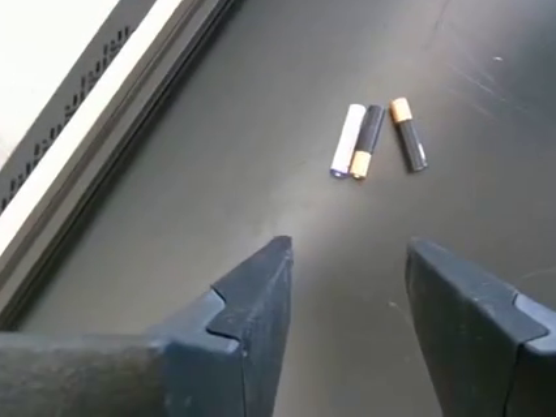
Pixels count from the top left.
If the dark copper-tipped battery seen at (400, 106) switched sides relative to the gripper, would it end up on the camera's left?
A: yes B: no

A

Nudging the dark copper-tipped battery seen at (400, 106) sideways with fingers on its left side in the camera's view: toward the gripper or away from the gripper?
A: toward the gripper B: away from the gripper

B

